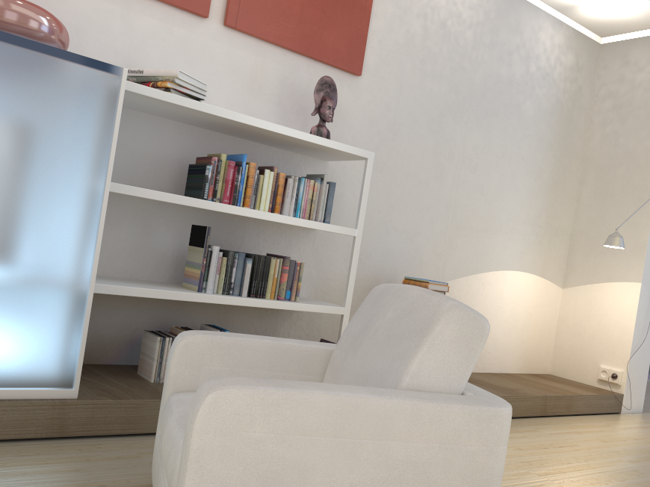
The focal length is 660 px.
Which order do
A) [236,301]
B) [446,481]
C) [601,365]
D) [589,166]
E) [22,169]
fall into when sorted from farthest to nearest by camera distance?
1. [589,166]
2. [601,365]
3. [236,301]
4. [22,169]
5. [446,481]

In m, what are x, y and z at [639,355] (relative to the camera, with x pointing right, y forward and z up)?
(2.62, 5.47, -0.93)

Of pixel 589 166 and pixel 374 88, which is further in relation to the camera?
pixel 589 166

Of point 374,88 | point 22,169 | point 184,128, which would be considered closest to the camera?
point 22,169

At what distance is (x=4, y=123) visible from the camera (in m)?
2.53

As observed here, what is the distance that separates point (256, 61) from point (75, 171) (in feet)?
5.15

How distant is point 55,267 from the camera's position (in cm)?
268

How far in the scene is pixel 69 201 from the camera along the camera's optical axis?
8.83 ft

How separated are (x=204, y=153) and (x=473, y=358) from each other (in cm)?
231

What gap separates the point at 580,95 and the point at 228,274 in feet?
12.9

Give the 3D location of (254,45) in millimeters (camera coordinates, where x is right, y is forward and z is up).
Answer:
(-412, 3906, 1155)

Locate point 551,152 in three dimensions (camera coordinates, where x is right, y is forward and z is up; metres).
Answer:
(1.94, 5.69, 0.79)

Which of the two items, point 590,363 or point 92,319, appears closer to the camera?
point 92,319

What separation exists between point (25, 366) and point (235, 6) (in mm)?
2257

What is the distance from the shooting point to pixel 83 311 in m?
2.76

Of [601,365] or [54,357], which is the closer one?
[54,357]

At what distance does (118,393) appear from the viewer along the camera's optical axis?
2961 mm

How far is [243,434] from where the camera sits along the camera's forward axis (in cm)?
159

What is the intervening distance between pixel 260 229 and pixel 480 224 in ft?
6.59

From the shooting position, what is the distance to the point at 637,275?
213 inches

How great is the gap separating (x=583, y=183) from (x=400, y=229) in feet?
7.26

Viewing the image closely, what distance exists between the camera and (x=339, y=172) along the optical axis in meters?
4.35

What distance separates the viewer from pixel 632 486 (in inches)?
130
